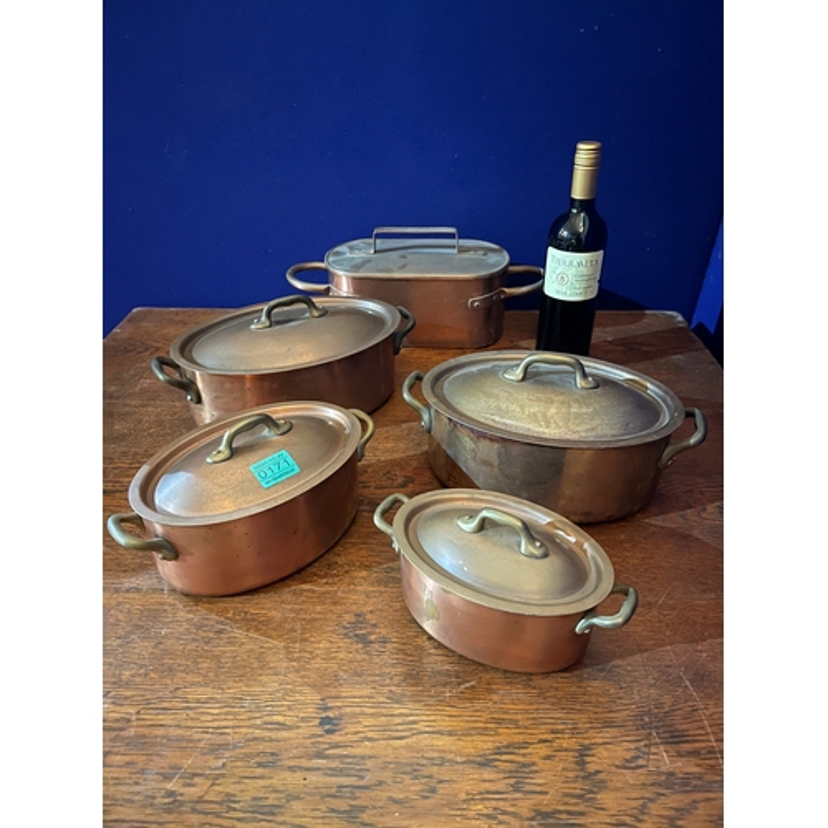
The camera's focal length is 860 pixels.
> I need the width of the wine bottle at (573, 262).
roughly 7.4 centimetres
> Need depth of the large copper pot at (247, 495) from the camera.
roughly 89.1 centimetres
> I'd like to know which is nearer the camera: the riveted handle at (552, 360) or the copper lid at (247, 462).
the copper lid
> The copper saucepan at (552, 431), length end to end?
roughly 34.1 centimetres
